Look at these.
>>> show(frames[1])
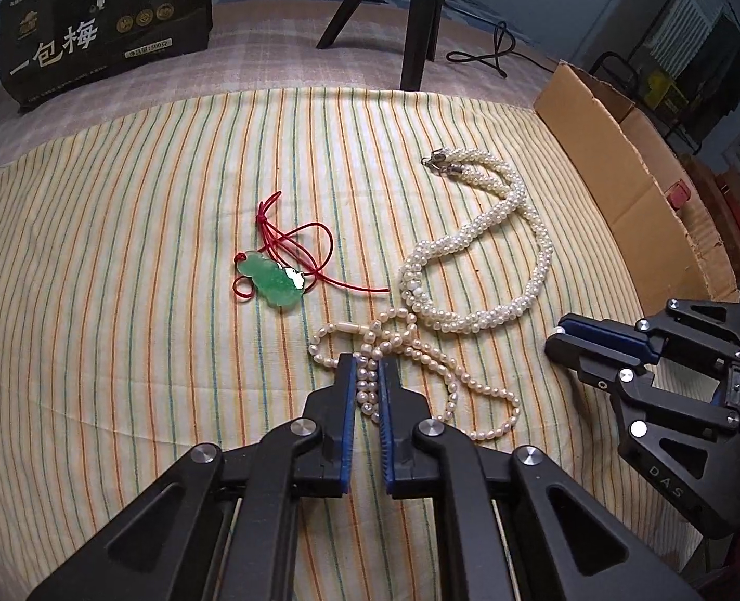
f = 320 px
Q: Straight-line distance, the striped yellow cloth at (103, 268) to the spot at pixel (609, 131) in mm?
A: approximately 337mm
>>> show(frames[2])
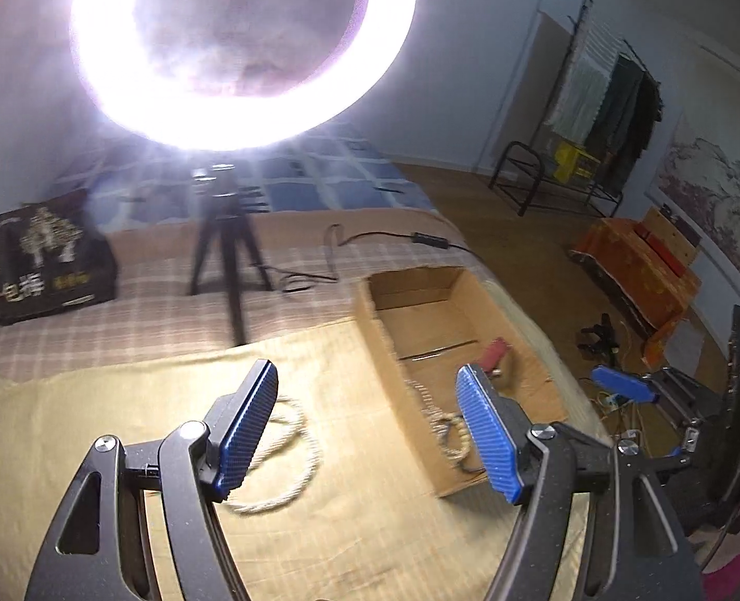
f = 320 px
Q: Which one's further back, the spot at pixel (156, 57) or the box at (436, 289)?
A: the box at (436, 289)
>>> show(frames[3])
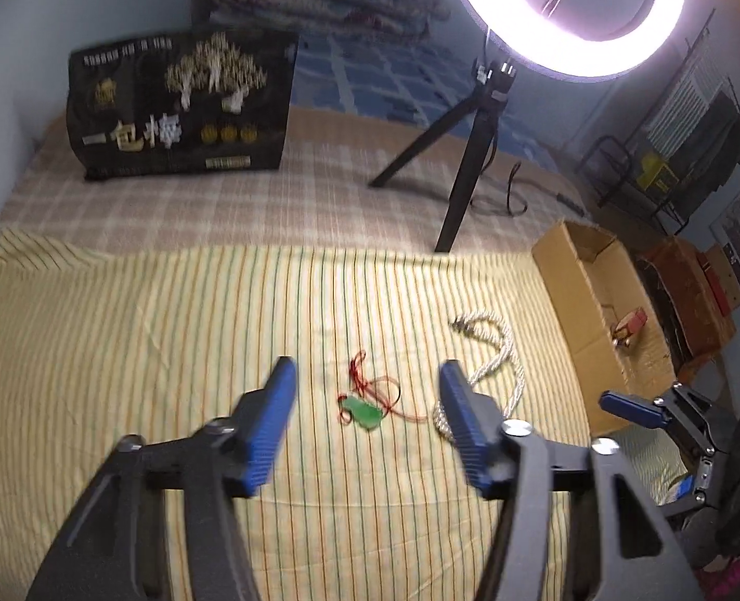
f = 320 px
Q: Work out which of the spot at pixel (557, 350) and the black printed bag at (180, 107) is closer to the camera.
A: the black printed bag at (180, 107)
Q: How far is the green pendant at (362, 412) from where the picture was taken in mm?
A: approximately 217mm
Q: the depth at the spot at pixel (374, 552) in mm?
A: approximately 168mm
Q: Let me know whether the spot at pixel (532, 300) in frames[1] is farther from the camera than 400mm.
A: no
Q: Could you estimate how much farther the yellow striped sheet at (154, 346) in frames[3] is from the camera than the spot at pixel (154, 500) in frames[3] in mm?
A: approximately 134mm
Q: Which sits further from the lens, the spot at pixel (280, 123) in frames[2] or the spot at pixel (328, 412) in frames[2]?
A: the spot at pixel (328, 412) in frames[2]
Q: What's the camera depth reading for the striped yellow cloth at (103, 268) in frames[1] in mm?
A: approximately 110mm
